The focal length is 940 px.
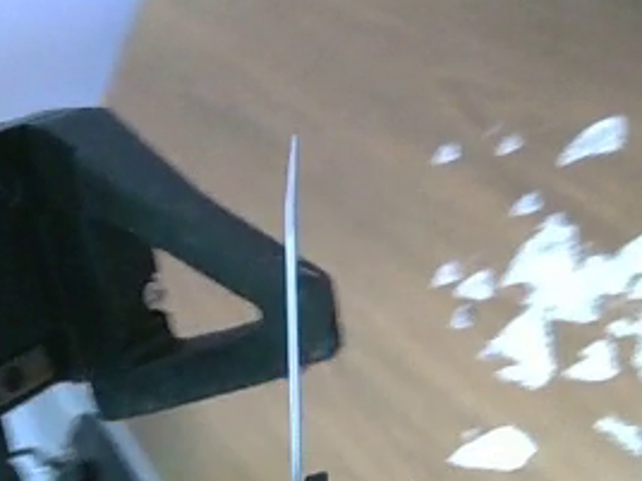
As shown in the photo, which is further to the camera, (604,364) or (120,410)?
(604,364)

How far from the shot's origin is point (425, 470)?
377 mm

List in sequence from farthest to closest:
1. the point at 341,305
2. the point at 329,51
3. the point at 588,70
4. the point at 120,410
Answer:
the point at 329,51 → the point at 341,305 → the point at 588,70 → the point at 120,410

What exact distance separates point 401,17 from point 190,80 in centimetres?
18.9

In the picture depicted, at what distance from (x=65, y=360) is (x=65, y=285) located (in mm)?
22

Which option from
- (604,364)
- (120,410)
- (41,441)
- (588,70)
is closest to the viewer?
(120,410)

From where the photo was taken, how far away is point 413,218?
0.41 metres

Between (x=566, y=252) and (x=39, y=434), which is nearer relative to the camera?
(x=566, y=252)

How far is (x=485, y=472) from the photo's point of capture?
0.35 m

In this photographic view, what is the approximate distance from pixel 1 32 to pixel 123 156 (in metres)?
0.54

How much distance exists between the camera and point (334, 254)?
446 mm

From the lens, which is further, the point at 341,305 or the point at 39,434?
the point at 39,434

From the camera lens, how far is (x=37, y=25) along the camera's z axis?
0.68m

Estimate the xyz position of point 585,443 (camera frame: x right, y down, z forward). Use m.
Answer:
(0.090, 0.069, 0.323)

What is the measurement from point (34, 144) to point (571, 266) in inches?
8.43

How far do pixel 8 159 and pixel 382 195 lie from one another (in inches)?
10.13

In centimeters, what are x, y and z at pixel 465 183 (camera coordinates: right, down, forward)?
(5.9, -2.4, 38.7)

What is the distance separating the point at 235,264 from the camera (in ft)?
0.53

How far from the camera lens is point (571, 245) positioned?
34.2 centimetres

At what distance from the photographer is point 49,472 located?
61.3 cm

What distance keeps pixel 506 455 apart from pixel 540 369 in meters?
0.04

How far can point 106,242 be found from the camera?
188 mm

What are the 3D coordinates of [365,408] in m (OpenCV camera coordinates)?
(0.019, 0.073, 0.411)
